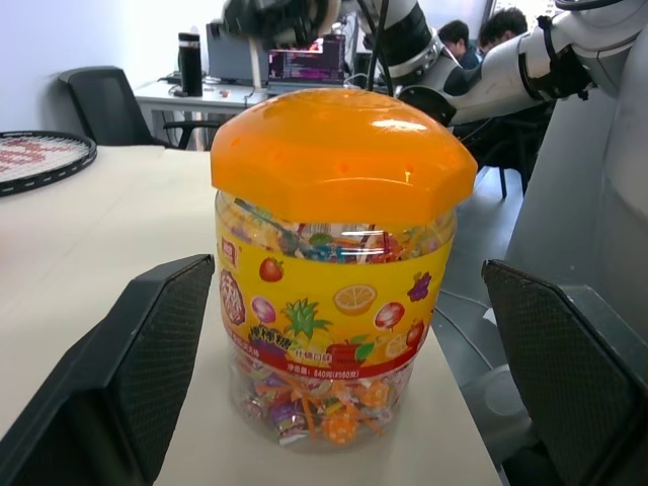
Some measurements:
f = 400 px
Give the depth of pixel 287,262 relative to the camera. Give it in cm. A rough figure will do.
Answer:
Approximately 17 cm.
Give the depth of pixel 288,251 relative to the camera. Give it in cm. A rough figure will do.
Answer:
Approximately 16 cm.
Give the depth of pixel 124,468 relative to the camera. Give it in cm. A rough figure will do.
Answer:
Approximately 6 cm.
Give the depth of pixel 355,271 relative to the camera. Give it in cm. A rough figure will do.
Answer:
Approximately 16 cm.
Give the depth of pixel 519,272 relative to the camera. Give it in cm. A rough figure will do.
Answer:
Approximately 9 cm.
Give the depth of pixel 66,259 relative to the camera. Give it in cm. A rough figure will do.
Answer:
Approximately 40 cm.
